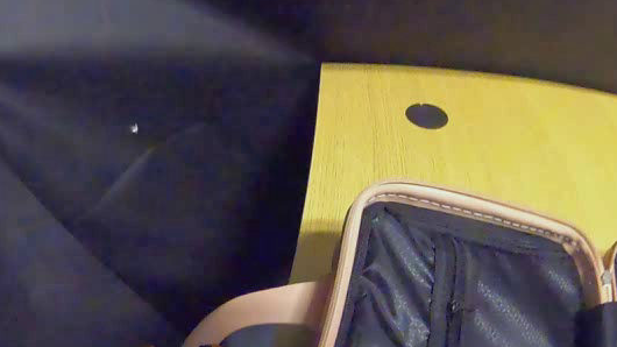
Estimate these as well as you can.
The distance from the camera to pixel (x=352, y=70) exceeds that to pixel (x=415, y=11) by 121 millimeters.
As for pixel (x=388, y=113) and pixel (x=51, y=73), the farther away is pixel (x=388, y=113).
distance from pixel (x=352, y=70) to pixel (x=206, y=245) is roughly 422 millimeters
